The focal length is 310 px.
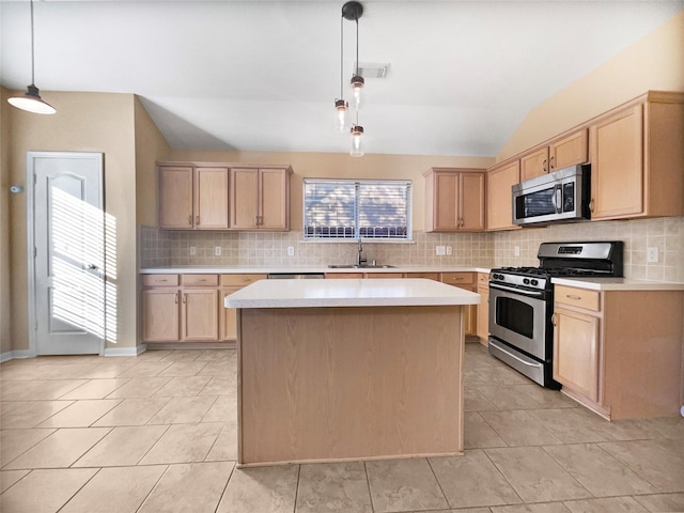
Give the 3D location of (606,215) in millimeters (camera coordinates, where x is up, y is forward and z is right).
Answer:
(314, 2332, 2018)

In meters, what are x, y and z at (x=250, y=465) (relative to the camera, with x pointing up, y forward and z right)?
(-1.10, 1.61, -0.48)

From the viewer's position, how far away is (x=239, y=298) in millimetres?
1458

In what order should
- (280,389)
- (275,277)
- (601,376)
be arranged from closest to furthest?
1. (280,389)
2. (601,376)
3. (275,277)

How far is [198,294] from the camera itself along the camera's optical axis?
3496 millimetres

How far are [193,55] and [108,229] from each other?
6.54 feet

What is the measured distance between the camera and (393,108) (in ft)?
11.6

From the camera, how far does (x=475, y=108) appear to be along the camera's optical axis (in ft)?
11.7

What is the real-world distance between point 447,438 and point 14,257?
4.41 m

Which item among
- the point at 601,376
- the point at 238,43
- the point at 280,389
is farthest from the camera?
the point at 238,43

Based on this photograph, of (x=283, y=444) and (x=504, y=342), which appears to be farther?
(x=504, y=342)

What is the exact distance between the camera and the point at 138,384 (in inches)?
104

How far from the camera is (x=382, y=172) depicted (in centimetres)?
422

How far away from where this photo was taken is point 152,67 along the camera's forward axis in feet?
9.78

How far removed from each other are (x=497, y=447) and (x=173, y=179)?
4.09 m

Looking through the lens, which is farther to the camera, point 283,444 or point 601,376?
point 601,376

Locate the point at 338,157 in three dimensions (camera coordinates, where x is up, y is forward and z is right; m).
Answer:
(1.35, 4.16, -0.05)

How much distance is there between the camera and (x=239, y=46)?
276 cm

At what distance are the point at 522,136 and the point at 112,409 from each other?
4.92 metres

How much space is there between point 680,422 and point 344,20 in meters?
3.77

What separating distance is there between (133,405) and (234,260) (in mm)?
2130

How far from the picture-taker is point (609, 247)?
254 centimetres

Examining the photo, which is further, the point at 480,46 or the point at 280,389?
the point at 480,46
